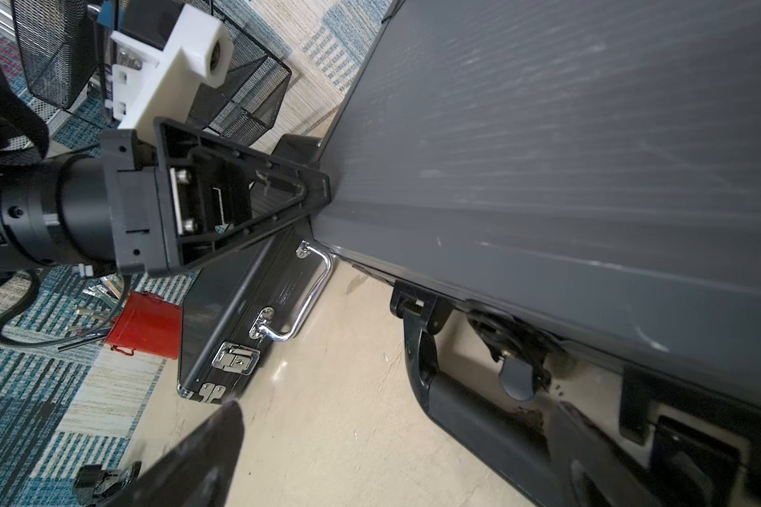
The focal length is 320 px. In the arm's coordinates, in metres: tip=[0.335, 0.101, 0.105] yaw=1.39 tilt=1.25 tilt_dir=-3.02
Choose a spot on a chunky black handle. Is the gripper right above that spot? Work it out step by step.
Chunky black handle: at (478, 416)
Spot straight below the gripper: (512, 453)
Offset right in the picture ≈ -0.013 m
Offset up in the picture ≈ 0.015 m
Picture right, in the arm's axes = (cos(yaw), sin(yaw)) = (cos(1.39), sin(1.39)) = (0.180, 0.984)
Picture up, in the arm's axes = (-sin(yaw), cos(yaw)) = (-0.984, 0.180)
Move = offset right · picture right + offset up · picture up = -0.013 · (0.180, 0.984) + 0.015 · (-0.984, 0.180) = (-0.017, -0.010) m
New position = tip + move = (0.335, 0.101) + (-0.017, -0.010) = (0.318, 0.091) m
Distance to move = √((-0.017)² + (-0.010)²) = 0.01972 m
Lined up (within 0.02 m)? 0.01972 < 0.02, so yes
